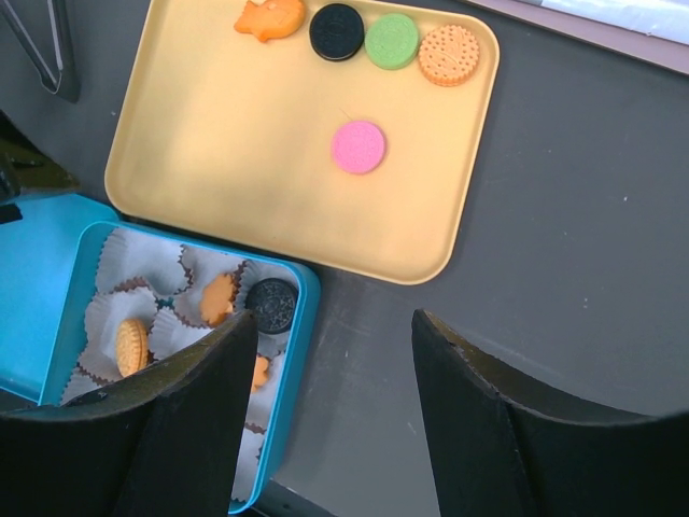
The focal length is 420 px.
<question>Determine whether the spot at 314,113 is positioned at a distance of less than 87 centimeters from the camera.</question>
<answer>Yes</answer>
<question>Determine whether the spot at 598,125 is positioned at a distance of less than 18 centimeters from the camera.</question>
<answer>No</answer>
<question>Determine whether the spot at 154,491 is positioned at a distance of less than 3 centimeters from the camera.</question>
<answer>No</answer>
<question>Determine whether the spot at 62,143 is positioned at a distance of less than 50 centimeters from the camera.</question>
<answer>Yes</answer>
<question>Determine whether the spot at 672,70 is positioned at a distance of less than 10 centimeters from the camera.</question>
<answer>No</answer>
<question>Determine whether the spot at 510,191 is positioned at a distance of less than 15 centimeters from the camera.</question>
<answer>No</answer>
